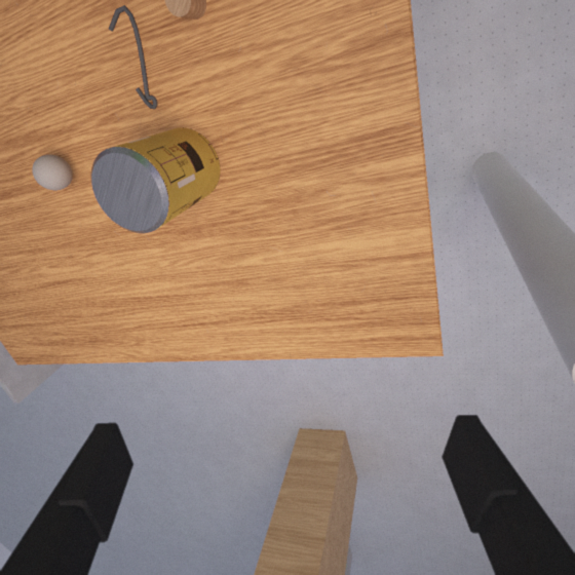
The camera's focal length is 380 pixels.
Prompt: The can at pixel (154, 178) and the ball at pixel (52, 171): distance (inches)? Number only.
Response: 7.9

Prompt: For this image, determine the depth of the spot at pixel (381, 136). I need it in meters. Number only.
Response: 0.343

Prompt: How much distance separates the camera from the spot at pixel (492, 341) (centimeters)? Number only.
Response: 131.3

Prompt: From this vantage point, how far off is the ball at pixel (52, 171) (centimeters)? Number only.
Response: 42.3

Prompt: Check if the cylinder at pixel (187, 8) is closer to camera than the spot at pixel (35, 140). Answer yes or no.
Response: yes

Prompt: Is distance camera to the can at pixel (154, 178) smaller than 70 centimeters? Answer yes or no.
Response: yes

